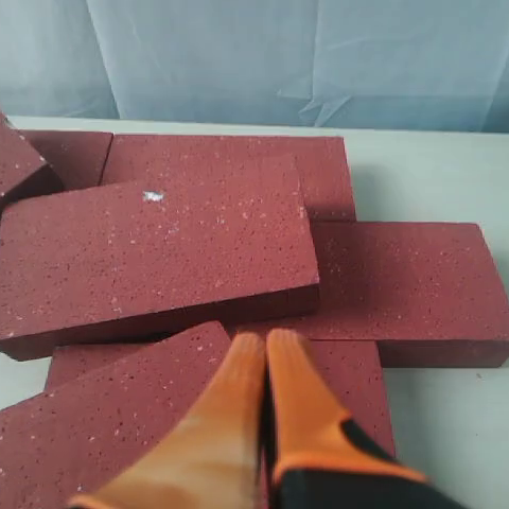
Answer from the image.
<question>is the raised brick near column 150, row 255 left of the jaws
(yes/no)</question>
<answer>yes</answer>
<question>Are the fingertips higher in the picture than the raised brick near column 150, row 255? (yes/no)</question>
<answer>no</answer>
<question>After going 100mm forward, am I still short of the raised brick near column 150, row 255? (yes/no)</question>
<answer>yes</answer>
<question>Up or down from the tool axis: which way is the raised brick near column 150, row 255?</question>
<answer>down</answer>
